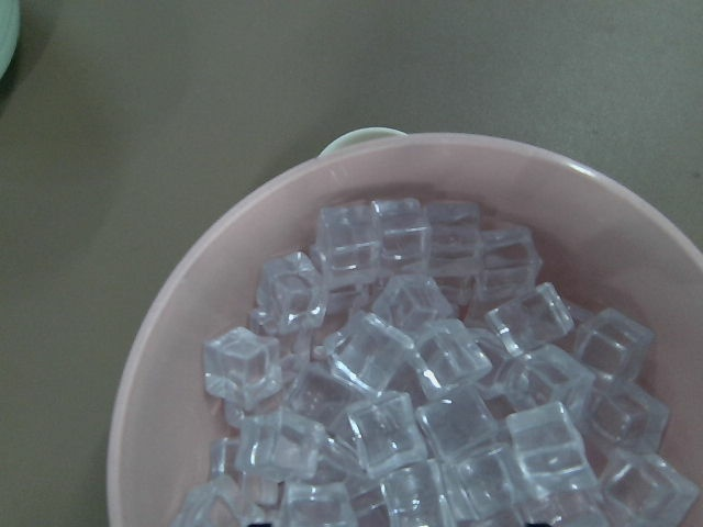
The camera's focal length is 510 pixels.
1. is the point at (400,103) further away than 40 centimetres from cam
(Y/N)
N
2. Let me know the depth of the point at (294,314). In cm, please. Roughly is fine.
Approximately 20 centimetres.
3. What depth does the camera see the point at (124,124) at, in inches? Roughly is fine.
Roughly 11 inches from the viewpoint.
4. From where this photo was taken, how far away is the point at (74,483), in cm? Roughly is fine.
About 25 centimetres.
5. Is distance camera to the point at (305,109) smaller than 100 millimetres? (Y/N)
N
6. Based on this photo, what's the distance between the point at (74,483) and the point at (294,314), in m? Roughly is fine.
I'd say 0.16 metres.
